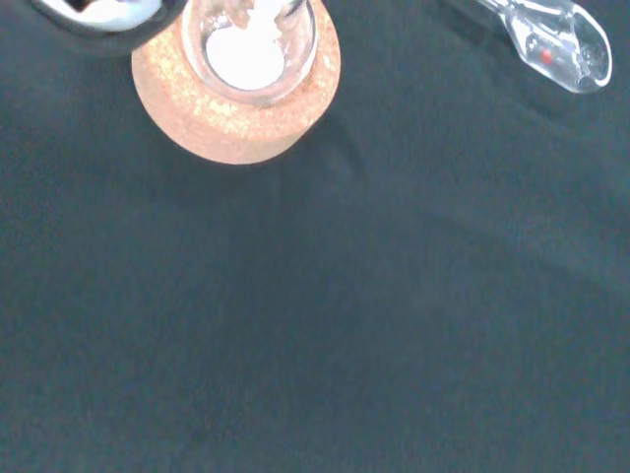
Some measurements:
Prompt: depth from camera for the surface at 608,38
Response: 0.353m.

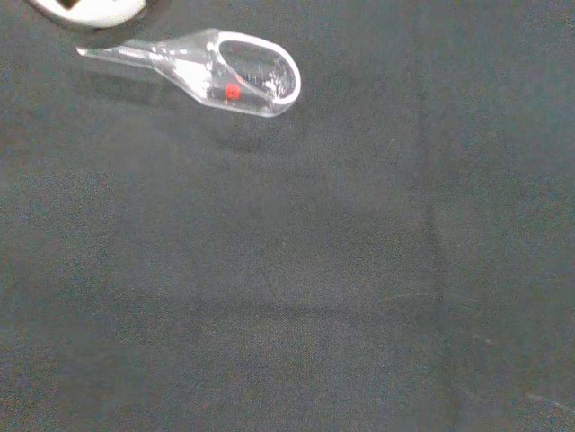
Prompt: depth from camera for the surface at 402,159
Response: 0.296m.

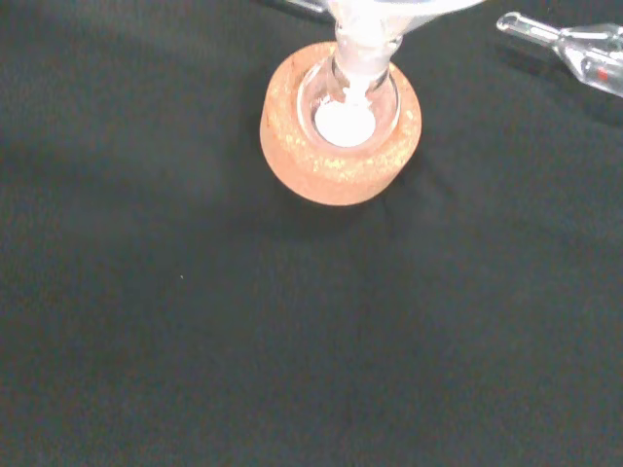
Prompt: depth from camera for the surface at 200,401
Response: 0.265m.

